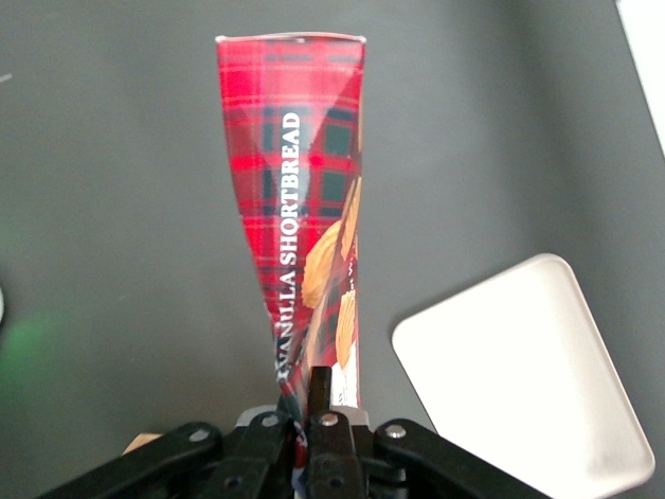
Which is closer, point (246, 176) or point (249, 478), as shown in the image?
point (249, 478)

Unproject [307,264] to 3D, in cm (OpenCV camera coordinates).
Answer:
(-0.7, 0.4, 11.4)

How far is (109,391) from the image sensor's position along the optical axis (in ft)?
2.082

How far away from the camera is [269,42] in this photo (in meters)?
0.102

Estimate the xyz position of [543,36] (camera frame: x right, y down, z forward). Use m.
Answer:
(0.269, -0.271, 0.520)

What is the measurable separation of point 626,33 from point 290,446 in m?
0.642

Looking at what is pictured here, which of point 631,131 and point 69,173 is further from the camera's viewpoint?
point 69,173

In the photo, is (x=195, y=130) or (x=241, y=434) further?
(x=195, y=130)

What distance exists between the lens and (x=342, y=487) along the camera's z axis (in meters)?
0.082

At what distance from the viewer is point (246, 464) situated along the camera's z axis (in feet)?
0.296

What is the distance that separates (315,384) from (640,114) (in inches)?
23.64

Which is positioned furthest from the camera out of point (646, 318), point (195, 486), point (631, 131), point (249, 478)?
point (646, 318)

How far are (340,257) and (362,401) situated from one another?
0.531 meters

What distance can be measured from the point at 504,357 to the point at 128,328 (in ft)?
1.825

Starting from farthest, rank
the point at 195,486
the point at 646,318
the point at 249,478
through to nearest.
the point at 646,318 > the point at 195,486 > the point at 249,478

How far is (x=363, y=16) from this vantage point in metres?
0.529

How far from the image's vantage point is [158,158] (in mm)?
573

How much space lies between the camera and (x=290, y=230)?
0.111 meters

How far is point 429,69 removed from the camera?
0.534 m

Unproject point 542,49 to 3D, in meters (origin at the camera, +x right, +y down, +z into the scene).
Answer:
(0.269, -0.256, 0.522)

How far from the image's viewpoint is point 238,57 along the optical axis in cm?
10.4

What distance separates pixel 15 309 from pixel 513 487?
0.747 meters

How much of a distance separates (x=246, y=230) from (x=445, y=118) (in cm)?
49.4
